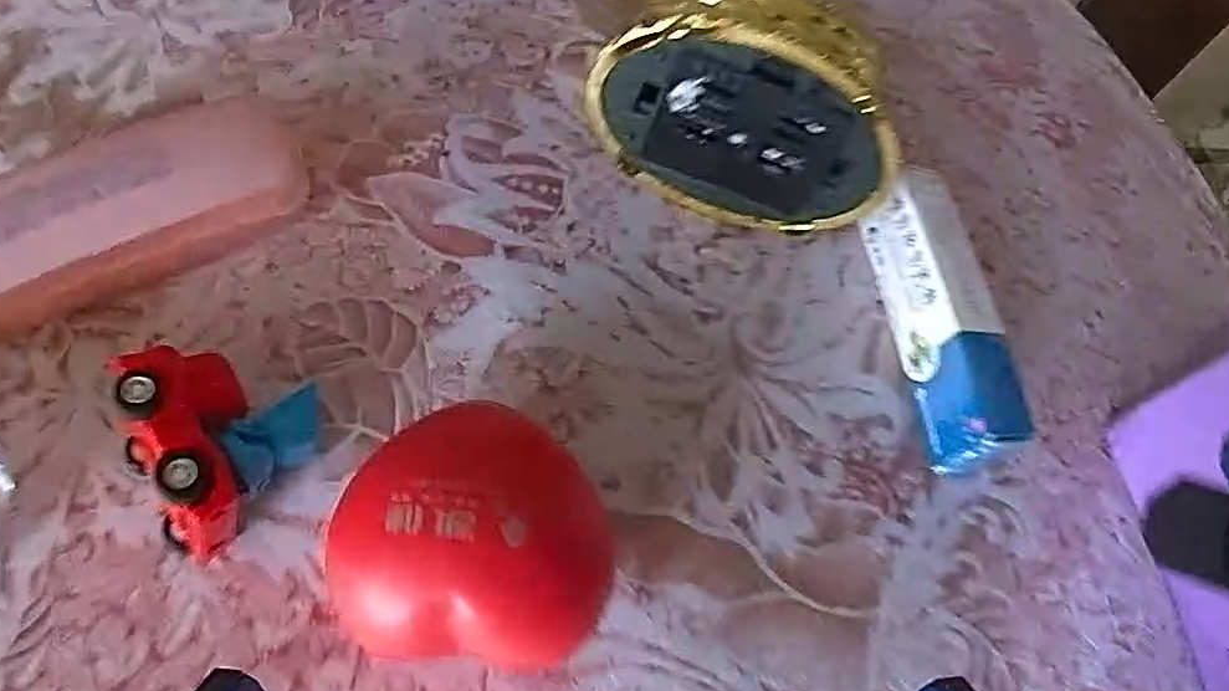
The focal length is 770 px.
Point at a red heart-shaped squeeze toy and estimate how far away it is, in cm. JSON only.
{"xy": [472, 535], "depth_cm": 16.1}
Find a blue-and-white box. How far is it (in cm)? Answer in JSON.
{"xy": [951, 329], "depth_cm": 23.4}
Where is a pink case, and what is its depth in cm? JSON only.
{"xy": [90, 221], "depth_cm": 17.8}
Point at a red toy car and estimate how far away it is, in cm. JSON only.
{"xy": [180, 448], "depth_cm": 16.3}
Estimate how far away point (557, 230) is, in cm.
24.2
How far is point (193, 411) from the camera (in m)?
0.170
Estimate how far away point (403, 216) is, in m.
0.232
